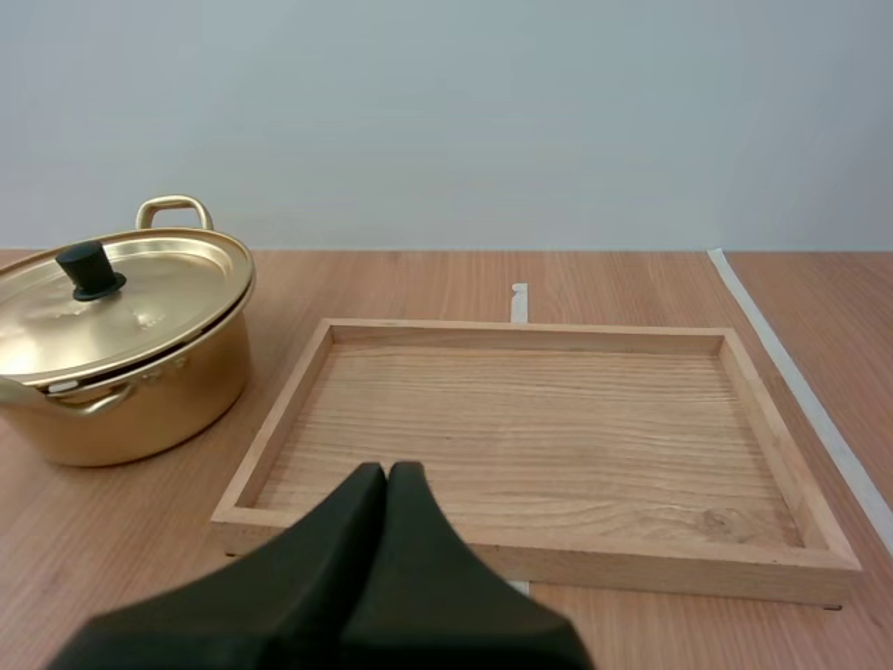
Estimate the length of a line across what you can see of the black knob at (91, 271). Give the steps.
Real size ≈ 3.0 cm
Edge pixels: (78, 243), (103, 296)
Size in pixels = √((103 − 78)² + (296 − 243)²) = 59 px
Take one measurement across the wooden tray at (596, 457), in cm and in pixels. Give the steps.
Real size ≈ 25.7 cm
Edge pixels: (263, 426), (807, 469)
Size in pixels = √((807 − 263)² + (469 − 426)²) = 546 px
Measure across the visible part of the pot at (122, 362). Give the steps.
Real size ≈ 11.8 cm
Edge pixels: (83, 243), (176, 443)
Size in pixels = √((176 − 83)² + (443 − 243)²) = 221 px
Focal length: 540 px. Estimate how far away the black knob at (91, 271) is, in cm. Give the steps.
Depth = focal length × real size / size in pixels = 540 × 3.0 / 59 = 27.5 cm
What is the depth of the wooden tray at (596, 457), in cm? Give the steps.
Depth = focal length × real size / size in pixels = 540 × 25.7 / 546 = 25.4 cm
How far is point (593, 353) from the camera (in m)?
0.335
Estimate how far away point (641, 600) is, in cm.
21.7
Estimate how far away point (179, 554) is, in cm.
24.6
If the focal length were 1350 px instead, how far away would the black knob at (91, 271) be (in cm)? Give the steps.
Depth = focal length × real size / size in pixels = 1350 × 3.0 / 59 = 68.6 cm
